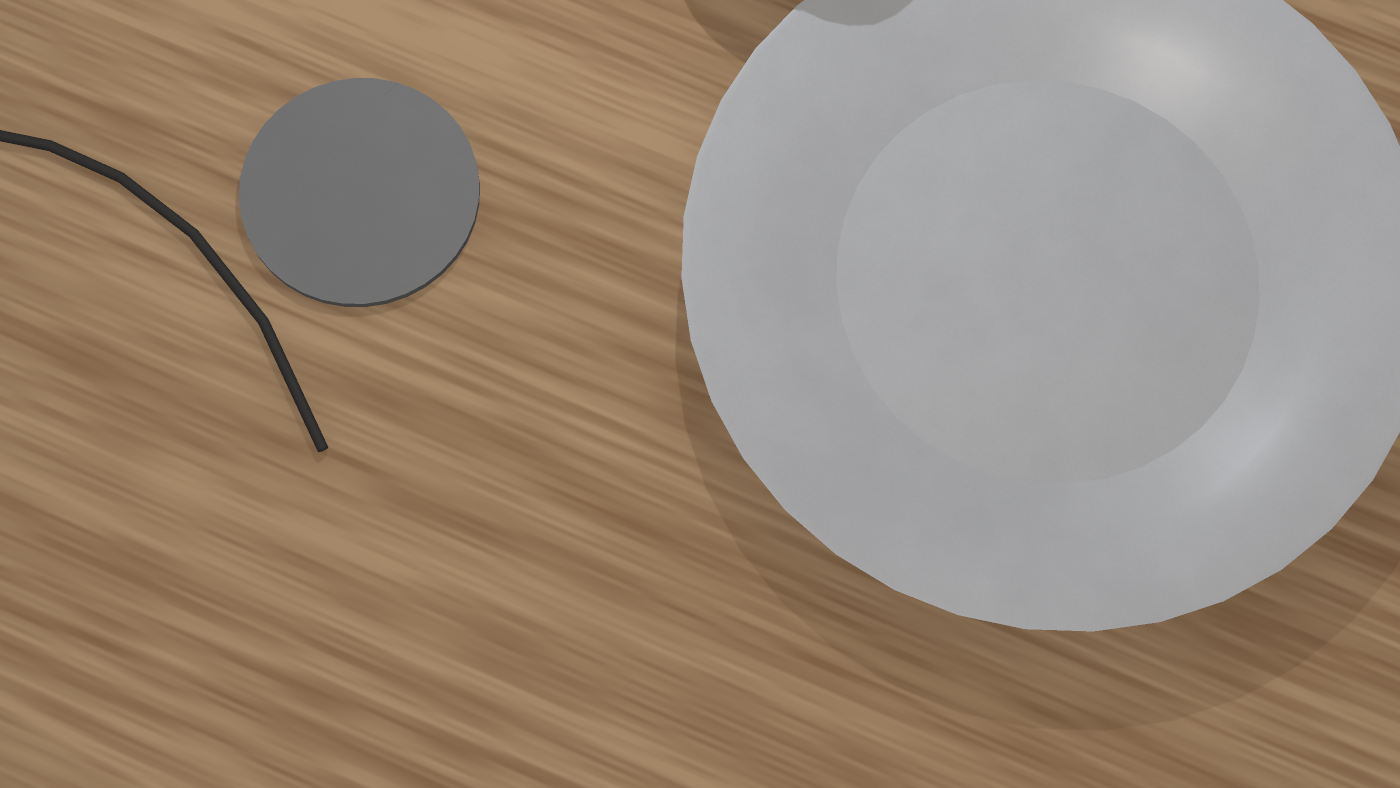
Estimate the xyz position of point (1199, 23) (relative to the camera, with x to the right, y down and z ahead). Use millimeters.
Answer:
(185, -137, 886)

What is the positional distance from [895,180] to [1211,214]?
0.12 m

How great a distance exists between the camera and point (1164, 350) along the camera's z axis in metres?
0.87

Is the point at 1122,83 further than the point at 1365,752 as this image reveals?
Yes

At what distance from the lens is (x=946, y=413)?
2.817ft

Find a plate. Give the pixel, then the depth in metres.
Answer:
(1052, 295), 0.871 metres

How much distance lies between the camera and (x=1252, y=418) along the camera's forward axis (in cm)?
85.6

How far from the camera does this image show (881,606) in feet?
2.77

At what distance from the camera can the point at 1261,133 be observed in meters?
0.88

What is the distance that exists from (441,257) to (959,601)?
0.23 m

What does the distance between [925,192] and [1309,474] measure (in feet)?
0.56

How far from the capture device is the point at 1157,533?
0.84m

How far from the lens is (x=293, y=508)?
851mm

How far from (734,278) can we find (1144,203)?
156 millimetres

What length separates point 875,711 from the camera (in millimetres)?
834

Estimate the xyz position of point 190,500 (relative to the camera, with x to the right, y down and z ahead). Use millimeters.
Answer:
(-181, 38, 851)

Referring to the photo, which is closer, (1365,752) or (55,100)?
(1365,752)
